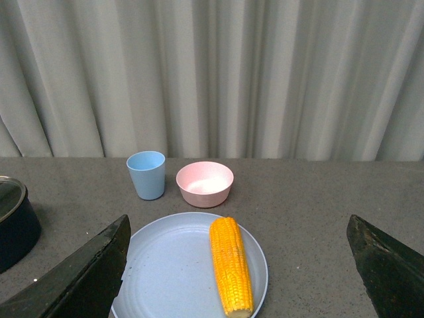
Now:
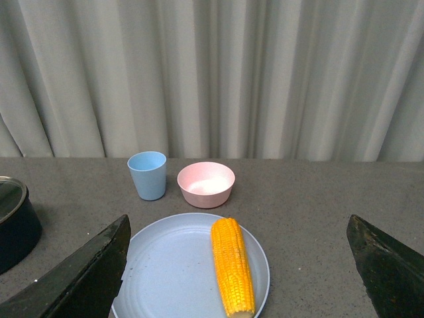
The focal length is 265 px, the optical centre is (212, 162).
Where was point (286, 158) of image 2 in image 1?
[285, 157]
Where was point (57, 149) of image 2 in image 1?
[56, 149]
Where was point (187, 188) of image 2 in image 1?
[186, 187]
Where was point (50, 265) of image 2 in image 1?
[49, 265]
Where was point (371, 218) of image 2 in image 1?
[369, 217]
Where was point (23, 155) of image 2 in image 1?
[22, 155]
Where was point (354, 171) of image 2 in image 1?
[352, 171]
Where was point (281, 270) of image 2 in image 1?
[279, 269]
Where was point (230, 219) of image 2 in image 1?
[228, 218]
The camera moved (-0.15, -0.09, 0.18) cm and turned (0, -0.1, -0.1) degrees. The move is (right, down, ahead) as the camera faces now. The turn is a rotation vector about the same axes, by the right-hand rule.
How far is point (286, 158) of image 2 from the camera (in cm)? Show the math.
In image 1: (285, 157)
Lens distortion: small
Without the rotation = (285, 157) rotated by (0, 0.1, 0.1) degrees = (286, 157)
Parallax in y = 157 - 158 = -1 px, too small to triangulate
Estimated depth ~ 72.2 cm
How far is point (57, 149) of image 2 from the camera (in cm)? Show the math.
In image 1: (56, 149)
Lens distortion: small
Without the rotation = (56, 149) rotated by (0, 0.1, 0.1) degrees = (57, 149)
Parallax in x = 57 - 57 = 0 px, too small to triangulate
Estimated depth ~ 71.4 cm
